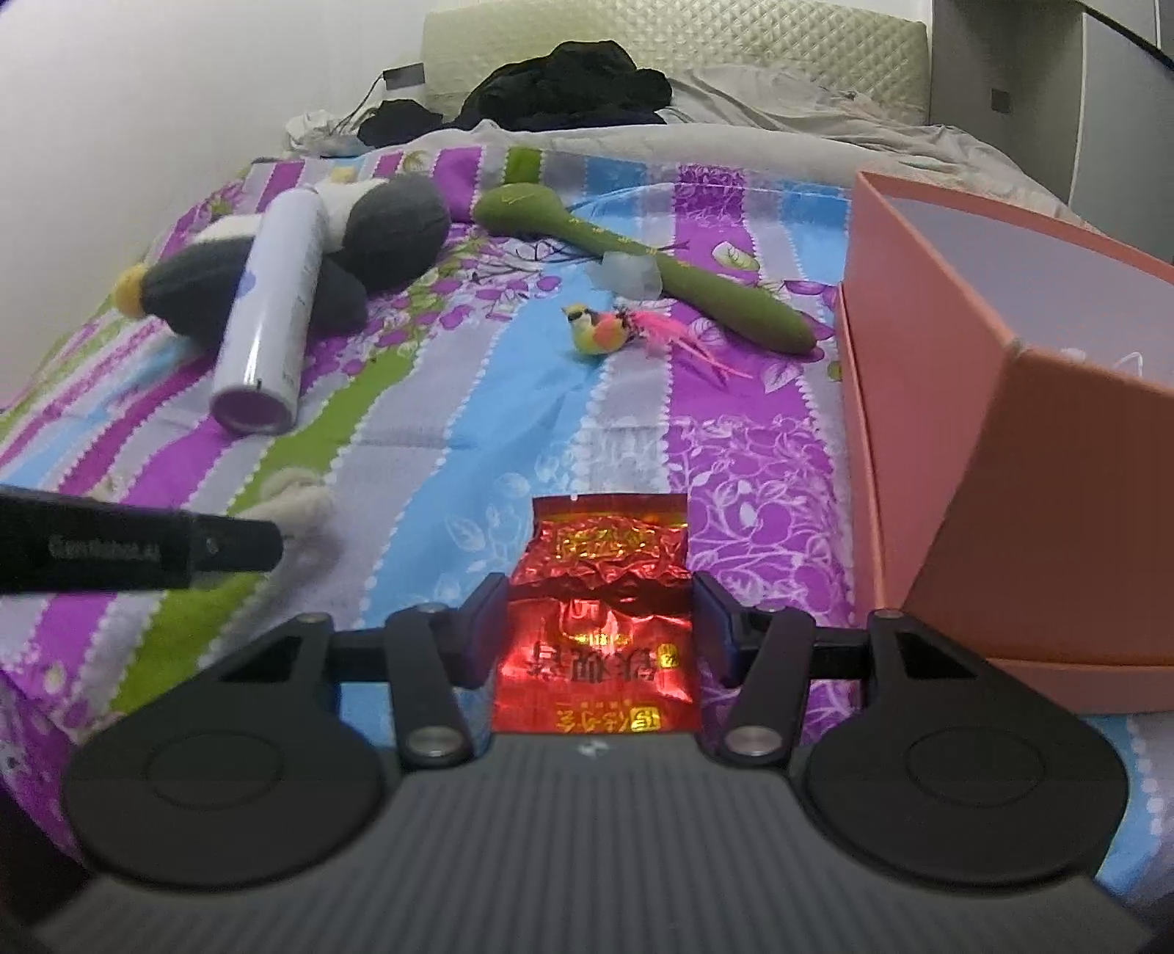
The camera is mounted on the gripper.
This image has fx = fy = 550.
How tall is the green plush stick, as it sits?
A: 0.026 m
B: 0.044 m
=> B: 0.044 m
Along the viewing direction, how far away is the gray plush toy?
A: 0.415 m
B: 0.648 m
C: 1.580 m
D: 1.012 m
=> A: 0.415 m
